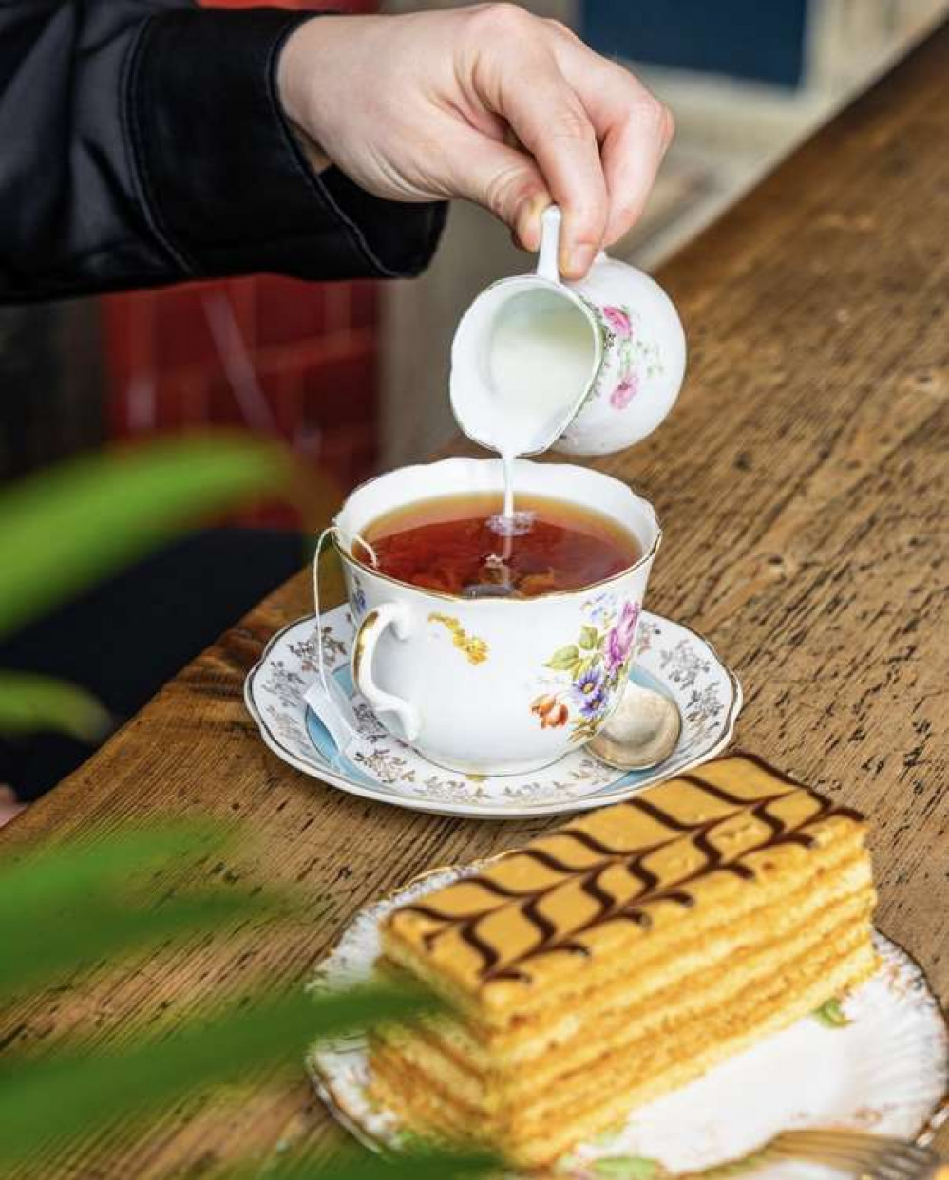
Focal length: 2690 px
Prompt: Would you say the layered cake slice is wider than 10 centimeters? Answer yes or no.
Response: No

Prompt: How long is the layered cake slice? Answer in centimetres. No need to be exact.
Response: 13

Prompt: How long would the white plate located at (475,793) be if I held it up to a ruler? Answer in centimetres. No need to be exact.
Response: 14

Prompt: Teleop here, how wide is the floral teacup so I can set the jaws? Answer in centimetres. No need to be exact.
Response: 9

Prompt: How far does the layered cake slice lie from the point of view of this shot? Answer in centimetres. No need to be exact.
Response: 61

